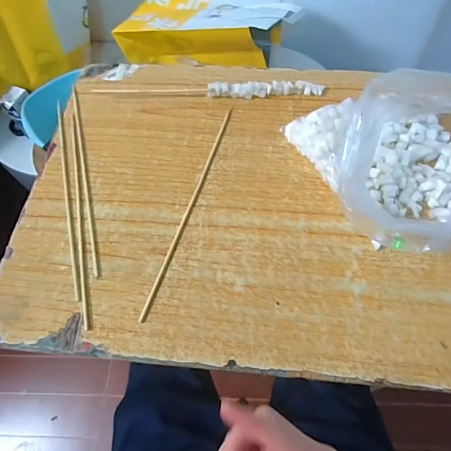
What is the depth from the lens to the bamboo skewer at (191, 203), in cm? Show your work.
Opposite edges: (232, 109), (141, 323)
True size parallel to the image plane ≈ 26.9 cm
Apparent size = sqrt((232 - 141)^2 + (323 - 109)^2) = 233 px
Focal length ≈ 370 px
Distance from the camera = focal length * true size / apparent size = 370 * 26.9 / 233 = 42.7 cm
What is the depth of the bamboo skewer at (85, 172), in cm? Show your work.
Opposite edges: (74, 89), (98, 277)
True size parallel to the image plane ≈ 23.0 cm
Apparent size = sqrt((98 - 74)^2 + (277 - 89)^2) = 190 px
Distance from the camera = focal length * true size / apparent size = 370 * 23.0 / 190 = 44.8 cm
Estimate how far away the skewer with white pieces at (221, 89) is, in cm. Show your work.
Opposite edges: (91, 92), (326, 87)
True size parallel to the image plane ≈ 31.6 cm
Apparent size = sqrt((326 - 91)^2 + (92 - 87)^2) = 235 px
Distance from the camera = focal length * true size / apparent size = 370 * 31.6 / 235 = 49.8 cm
